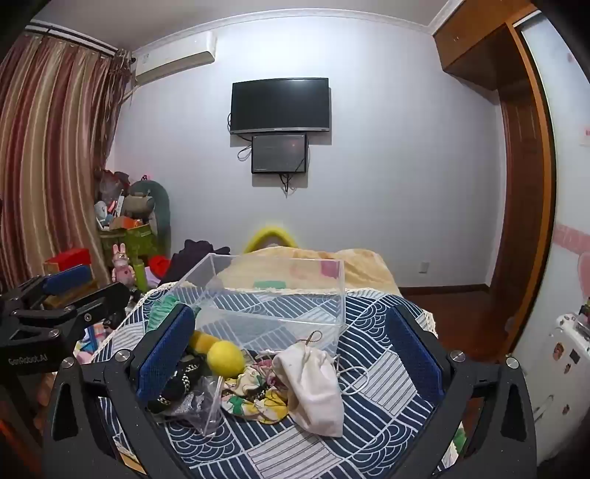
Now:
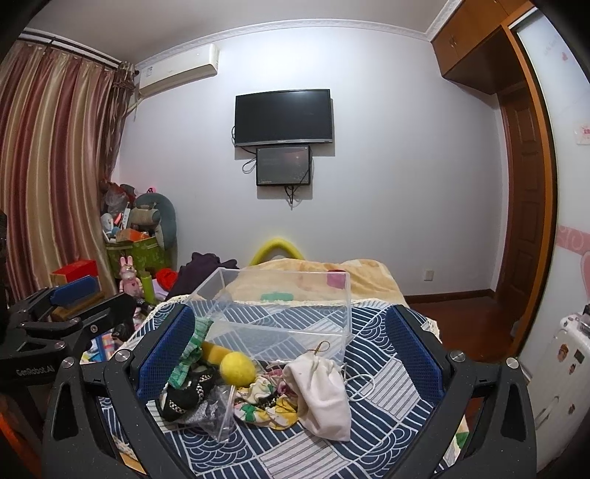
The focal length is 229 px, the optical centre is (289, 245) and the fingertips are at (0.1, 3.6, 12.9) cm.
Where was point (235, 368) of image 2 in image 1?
[223, 358]
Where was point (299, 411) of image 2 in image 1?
[290, 405]
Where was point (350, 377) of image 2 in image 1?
[343, 370]
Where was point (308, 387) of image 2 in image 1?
[299, 380]
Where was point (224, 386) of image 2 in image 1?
[211, 377]
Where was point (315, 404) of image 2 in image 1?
[306, 398]
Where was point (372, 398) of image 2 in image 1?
[366, 392]
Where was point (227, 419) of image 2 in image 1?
[214, 412]
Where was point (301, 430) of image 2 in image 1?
[291, 424]
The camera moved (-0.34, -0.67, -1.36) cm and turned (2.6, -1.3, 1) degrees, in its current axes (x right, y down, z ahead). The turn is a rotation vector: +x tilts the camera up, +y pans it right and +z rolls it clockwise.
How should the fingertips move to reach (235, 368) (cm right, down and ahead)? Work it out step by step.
In image 1: (223, 358)
Lens distortion: too large to triangulate
Depth by eye ~ 24.3 cm
Right of the camera ~ -6.5 cm
Down from the camera ~ 15.0 cm
From the fingertips = (right, down, depth) - fingertips = (-6.5, 15.0, 24.3) - (0.1, 3.6, 12.9) = (-6.6, 11.4, 11.4) cm
If I closed now, would that point be between the fingertips? no
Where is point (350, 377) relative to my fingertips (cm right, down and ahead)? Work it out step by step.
In image 1: (343, 370)
Lens distortion: too large to triangulate
Depth by eye ~ 26.4 cm
Right of the camera ~ 8.3 cm
Down from the camera ~ 18.0 cm
From the fingertips = (right, down, depth) - fingertips = (8.3, 18.0, 26.4) - (0.1, 3.6, 12.9) = (8.2, 14.4, 13.5) cm
If I closed now, would that point be between the fingertips? no
